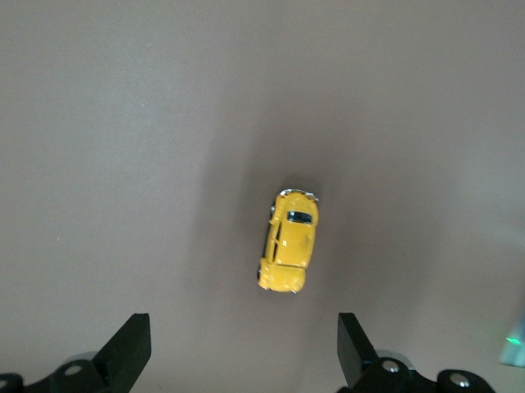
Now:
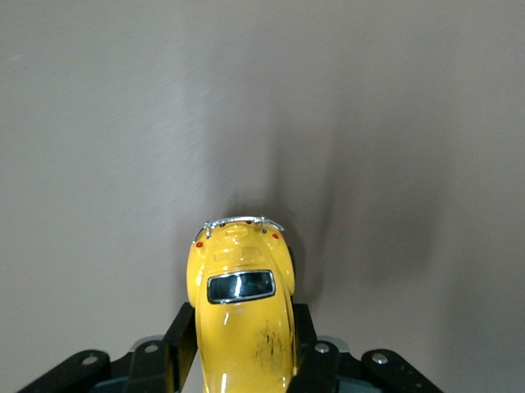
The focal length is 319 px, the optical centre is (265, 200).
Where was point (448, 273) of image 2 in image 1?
[347, 256]
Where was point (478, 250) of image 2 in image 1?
[364, 246]
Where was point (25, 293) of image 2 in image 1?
[112, 240]
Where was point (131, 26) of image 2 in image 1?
[203, 101]
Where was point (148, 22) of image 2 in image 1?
[213, 101]
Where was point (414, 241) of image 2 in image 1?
[333, 237]
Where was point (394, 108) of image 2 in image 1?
[333, 167]
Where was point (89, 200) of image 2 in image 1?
[161, 192]
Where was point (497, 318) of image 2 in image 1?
[368, 282]
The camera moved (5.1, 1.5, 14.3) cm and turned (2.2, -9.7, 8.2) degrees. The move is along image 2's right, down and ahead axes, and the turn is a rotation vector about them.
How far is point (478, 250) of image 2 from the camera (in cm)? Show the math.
Same point in image 1: (364, 246)
Lens distortion: small
Without the rotation = (364, 246) rotated by (-2.2, 9.7, -8.2) degrees = (435, 243)
Disparity in x = 435 − 478 = -43 px
Pixels from centre = 435 − 265 = 170 px
Depth = (focal length × move right − pixels from centre × move ahead) / disparity = (319 × 5.1 − 170 × 14.3) / (-43) = (1626.9 − 2431) / (-43) = -804.1 / (-43) = 18.7 cm
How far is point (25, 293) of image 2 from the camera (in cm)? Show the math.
Same point in image 1: (112, 240)
Lens distortion: small
Without the rotation = (112, 240) rotated by (-2.2, 9.7, -8.2) degrees = (181, 266)
Disparity in x = 181 − 25 = 156 px
Pixels from centre = 181 − 265 = -84 px
Depth = (focal length × move right − pixels from centre × move ahead) / disparity = (319 × 5.1 − (-84) × 14.3) / 156 = (1626.9 − (-1201.2)) / 156 = 2828.1 / 156 = 18.1 cm
